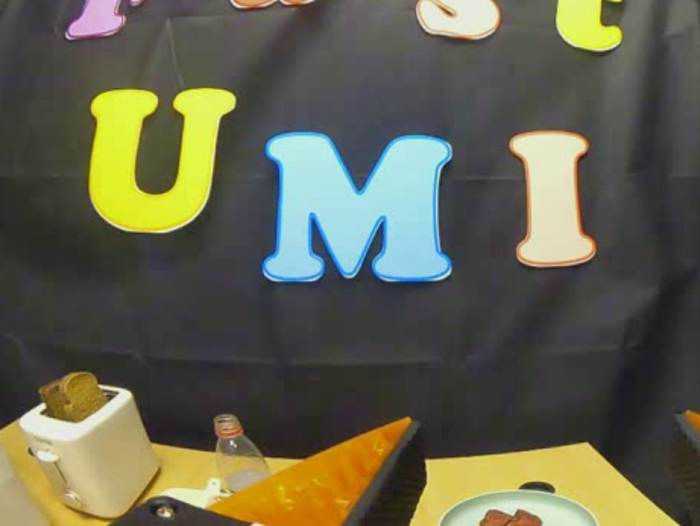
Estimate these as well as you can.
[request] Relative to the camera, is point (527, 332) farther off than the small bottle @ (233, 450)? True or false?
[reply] true
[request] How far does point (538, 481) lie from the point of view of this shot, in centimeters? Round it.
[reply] roughly 64cm
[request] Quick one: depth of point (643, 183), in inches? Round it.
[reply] roughly 34in
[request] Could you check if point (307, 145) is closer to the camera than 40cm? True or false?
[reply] false
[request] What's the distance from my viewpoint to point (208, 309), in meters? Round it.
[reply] roughly 0.94m
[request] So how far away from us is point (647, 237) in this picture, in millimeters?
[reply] roughly 846mm
